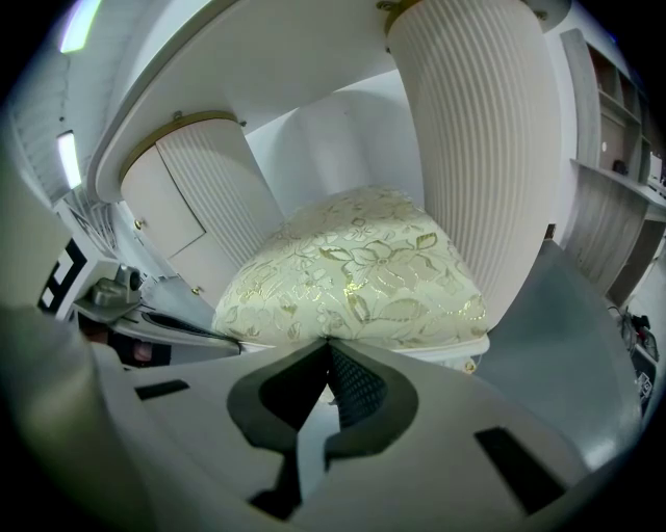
Tell me the distance from the viewpoint to pixel (463,238). Give it in meters. A rough figure will do.
0.23
Need depth of pixel (209,299) from the camera. Give it in meters. A rough figure will do.
0.37
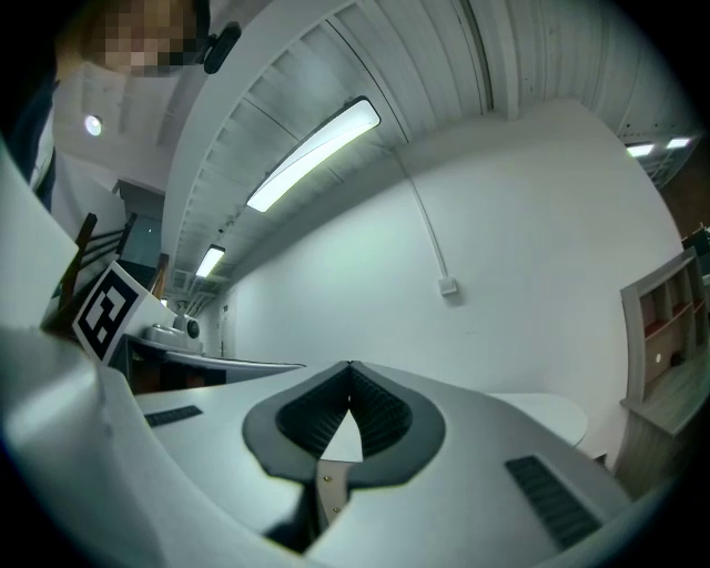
Tell me the distance from the viewpoint to pixel (429,310). Give it in meters. A rough figure will do.
0.87
Need depth of pixel (372,272) from the camera. Give it in meters. A rough figure will do.
1.12
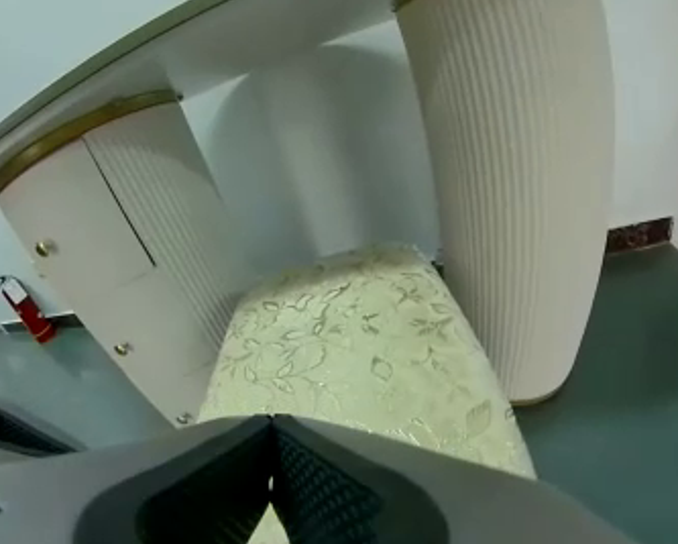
Tell me the distance from the viewpoint to pixel (414,137). Give it in meters. A rough figure will do.
0.74
Need depth of pixel (410,137) from the camera. Give it in meters. A rough figure will do.
0.74
